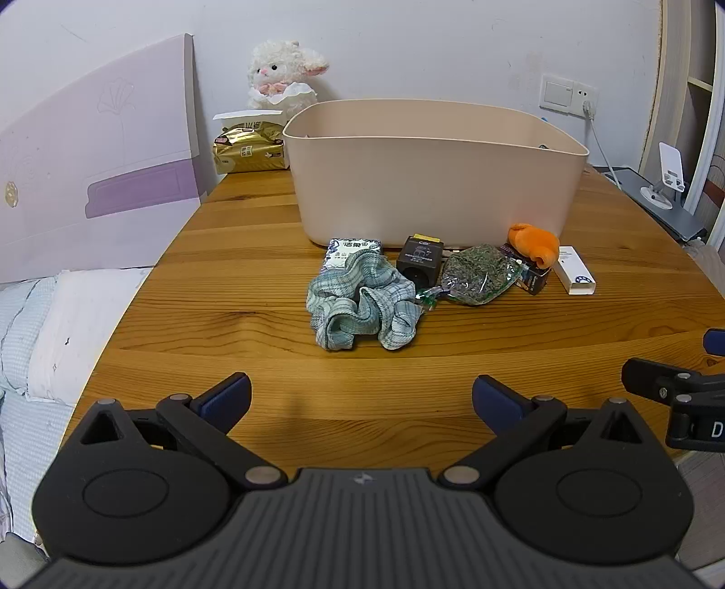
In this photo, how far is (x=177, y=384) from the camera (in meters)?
0.224

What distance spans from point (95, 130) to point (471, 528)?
964mm

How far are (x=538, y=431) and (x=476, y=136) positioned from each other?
0.446m

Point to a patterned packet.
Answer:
(352,247)

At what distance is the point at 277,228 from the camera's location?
38.4 centimetres

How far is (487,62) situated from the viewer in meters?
0.587

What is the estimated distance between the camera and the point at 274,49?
0.498m

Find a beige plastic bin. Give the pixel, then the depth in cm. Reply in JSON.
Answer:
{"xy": [434, 181], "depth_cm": 27.0}

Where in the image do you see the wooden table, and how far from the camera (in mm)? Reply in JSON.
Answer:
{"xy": [254, 317], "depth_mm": 276}

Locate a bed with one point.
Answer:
(41, 335)

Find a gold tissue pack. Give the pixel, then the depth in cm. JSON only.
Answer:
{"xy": [249, 151], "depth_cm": 50.8}

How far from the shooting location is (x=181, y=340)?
257 mm

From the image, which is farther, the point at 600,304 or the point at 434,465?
the point at 600,304

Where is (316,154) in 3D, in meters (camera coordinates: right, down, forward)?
(-0.039, -0.116, 0.262)

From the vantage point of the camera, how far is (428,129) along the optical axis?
42.1 cm

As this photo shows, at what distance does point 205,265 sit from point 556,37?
86.3 cm

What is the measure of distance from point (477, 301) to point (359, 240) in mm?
122

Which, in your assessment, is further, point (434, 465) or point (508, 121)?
point (508, 121)

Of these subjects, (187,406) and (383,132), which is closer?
(187,406)

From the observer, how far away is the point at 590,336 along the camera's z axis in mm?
243

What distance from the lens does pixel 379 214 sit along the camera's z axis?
299 mm

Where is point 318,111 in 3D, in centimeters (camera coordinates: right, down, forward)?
(-5.8, -23.8, 39.0)

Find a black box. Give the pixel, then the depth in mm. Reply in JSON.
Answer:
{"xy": [418, 263], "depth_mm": 270}
